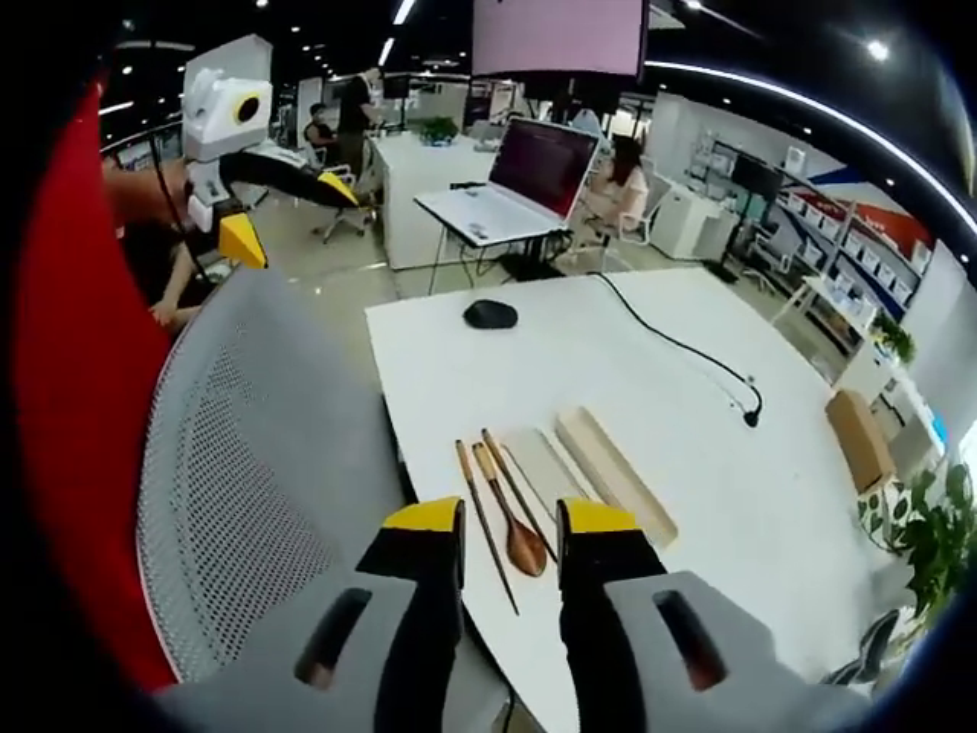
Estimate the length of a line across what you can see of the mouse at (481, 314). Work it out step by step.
Real size ≈ 9.9 cm
Endpoints: (463, 314), (516, 314)
Size in the image = 516 - 463 = 53 px
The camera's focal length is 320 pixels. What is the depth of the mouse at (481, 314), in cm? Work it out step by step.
Depth = focal length · real size / size in the image = 320 · 9.9 / 53 = 59.8 cm
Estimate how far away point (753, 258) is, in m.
3.56
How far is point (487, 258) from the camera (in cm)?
241.4
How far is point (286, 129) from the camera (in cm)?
299.6
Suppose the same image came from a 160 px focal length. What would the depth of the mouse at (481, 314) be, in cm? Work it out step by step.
Depth = focal length · real size / size in the image = 160 · 9.9 / 53 = 29.9 cm
